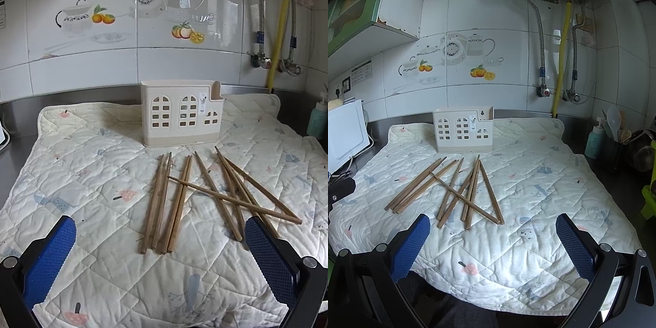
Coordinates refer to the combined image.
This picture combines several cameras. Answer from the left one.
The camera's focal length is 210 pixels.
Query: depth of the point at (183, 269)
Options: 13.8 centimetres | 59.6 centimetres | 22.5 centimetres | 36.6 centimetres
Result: 22.5 centimetres
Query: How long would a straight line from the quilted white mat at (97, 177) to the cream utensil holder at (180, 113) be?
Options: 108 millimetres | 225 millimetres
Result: 225 millimetres
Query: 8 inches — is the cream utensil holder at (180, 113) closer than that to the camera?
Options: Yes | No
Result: No
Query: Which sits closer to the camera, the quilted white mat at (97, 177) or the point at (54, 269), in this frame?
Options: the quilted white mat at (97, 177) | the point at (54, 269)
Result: the point at (54, 269)
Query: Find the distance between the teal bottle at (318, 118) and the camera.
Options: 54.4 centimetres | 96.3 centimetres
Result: 54.4 centimetres
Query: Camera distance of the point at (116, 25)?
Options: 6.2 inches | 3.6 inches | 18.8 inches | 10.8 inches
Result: 18.8 inches
